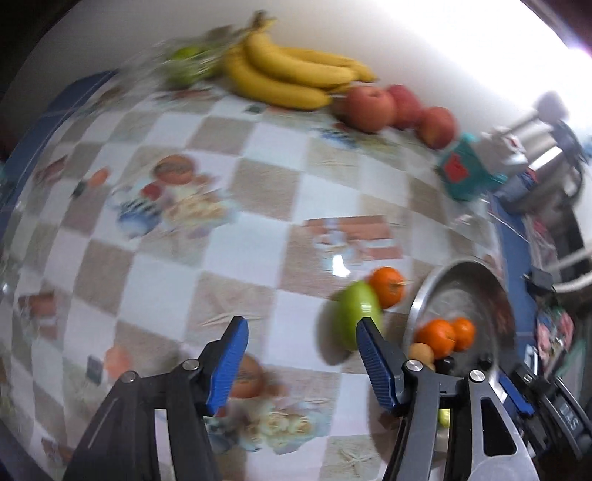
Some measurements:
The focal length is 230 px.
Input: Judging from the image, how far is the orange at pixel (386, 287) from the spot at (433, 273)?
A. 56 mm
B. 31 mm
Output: A
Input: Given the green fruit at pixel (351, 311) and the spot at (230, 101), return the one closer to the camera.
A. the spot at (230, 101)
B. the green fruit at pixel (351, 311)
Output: B
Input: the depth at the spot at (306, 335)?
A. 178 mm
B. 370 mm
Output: A
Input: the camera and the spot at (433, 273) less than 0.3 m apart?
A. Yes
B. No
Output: A
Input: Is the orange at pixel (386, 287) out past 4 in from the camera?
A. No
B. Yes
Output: B
